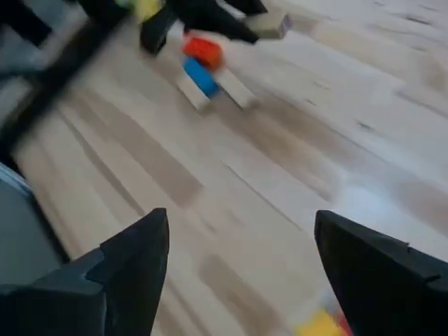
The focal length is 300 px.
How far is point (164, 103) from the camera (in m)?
0.520
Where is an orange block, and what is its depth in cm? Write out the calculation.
Position in the image: (203, 49)
Edges: (188, 41), (222, 62)
Size in pixels = sqrt((222 - 188)^2 + (62 - 41)^2) = 40 px
True size: about 6.9 cm
Distance from the camera = focal length * true size / size in pixels = 300 * 6.9 / 40 = 51.8 cm
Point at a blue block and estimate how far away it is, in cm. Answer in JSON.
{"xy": [198, 73], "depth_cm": 48.9}
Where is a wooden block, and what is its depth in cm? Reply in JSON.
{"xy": [240, 93], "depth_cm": 46.0}
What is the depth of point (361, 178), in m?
0.355
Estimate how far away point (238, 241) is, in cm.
39.0
